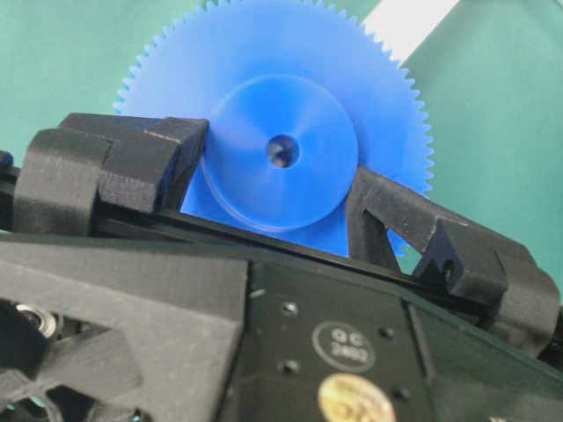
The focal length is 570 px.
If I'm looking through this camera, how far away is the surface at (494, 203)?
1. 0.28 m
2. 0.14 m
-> 1
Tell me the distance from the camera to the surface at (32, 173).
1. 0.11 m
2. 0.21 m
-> 1
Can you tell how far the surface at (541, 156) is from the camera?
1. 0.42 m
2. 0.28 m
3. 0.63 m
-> 2
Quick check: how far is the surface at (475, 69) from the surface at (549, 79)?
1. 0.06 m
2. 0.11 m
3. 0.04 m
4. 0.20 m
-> 3
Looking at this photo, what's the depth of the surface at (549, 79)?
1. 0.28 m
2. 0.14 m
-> 1
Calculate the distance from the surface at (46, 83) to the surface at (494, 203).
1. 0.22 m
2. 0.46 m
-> 1
